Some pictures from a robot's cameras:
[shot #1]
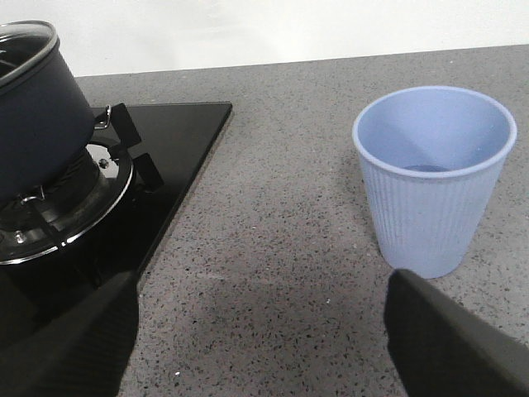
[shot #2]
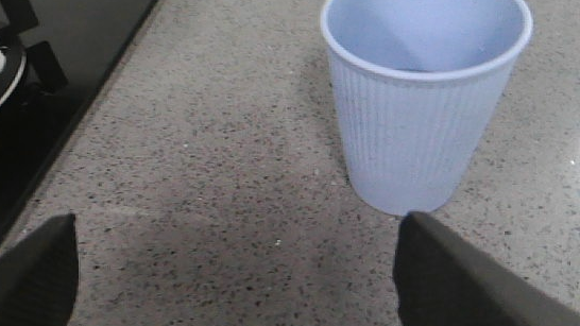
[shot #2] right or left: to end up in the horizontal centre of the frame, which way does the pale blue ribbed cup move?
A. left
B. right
A. left
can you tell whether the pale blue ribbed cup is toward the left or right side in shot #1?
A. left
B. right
B. right
